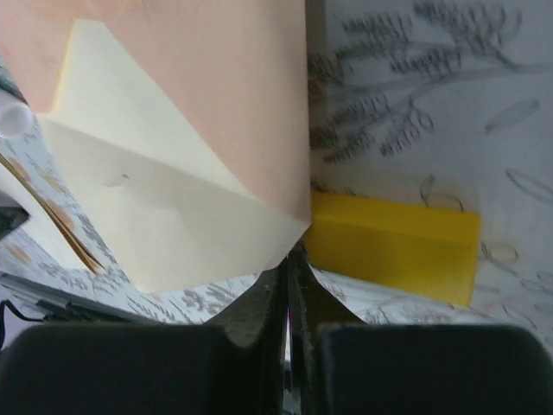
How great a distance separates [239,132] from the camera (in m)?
0.098

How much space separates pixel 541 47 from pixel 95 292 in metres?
0.395

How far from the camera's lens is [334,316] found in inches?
3.18

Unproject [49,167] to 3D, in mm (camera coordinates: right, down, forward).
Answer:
(-135, -24, 226)

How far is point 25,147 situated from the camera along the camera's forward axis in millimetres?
226

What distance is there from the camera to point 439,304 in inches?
4.87

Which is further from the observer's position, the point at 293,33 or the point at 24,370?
the point at 293,33

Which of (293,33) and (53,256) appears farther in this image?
(53,256)

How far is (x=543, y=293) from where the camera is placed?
0.325 feet

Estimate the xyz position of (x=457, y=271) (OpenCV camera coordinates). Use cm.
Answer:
(4.7, 1.7, 9.6)

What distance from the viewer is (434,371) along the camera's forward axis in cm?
3.0

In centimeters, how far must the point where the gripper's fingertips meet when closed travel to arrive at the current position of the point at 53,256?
30.6

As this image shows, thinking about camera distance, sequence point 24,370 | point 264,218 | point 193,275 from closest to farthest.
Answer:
point 24,370, point 264,218, point 193,275

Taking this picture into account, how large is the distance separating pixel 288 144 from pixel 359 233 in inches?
1.29

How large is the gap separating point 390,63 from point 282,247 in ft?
0.203

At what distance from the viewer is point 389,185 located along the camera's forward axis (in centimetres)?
10.4

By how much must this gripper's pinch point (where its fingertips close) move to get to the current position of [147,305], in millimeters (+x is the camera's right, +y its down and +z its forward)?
(-109, 59, 156)

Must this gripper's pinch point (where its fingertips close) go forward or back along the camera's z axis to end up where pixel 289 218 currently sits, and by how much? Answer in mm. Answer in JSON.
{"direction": "back", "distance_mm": 39}

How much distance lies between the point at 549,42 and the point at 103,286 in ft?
1.177

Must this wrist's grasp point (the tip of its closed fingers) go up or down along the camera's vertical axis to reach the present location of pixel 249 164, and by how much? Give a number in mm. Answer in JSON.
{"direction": "up", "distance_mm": 32}

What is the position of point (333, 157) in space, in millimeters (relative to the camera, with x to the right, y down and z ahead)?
(17, -14, 108)

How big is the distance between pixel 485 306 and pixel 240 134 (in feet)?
0.299

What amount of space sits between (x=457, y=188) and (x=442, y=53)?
1.35 inches

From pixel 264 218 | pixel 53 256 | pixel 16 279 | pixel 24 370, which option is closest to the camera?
pixel 24 370

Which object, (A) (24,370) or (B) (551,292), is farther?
(B) (551,292)

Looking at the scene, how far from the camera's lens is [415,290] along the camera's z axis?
10.7 cm

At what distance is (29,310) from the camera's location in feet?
2.058
